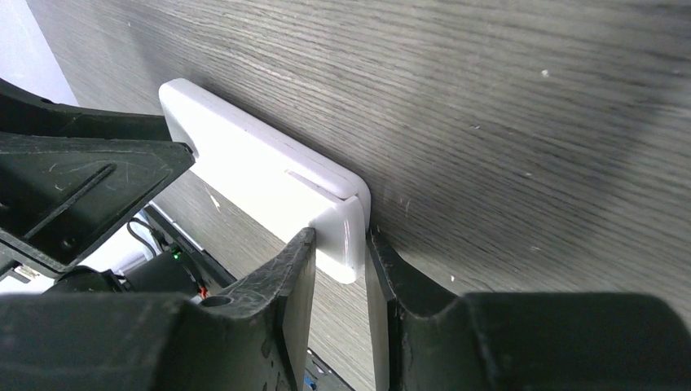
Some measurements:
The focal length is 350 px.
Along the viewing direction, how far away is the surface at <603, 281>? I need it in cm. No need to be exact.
about 9 centimetres
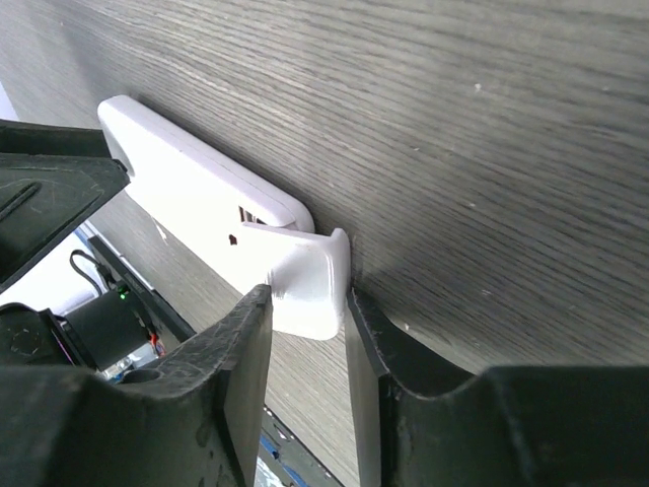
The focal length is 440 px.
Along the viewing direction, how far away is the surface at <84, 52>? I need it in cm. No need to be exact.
about 23 centimetres
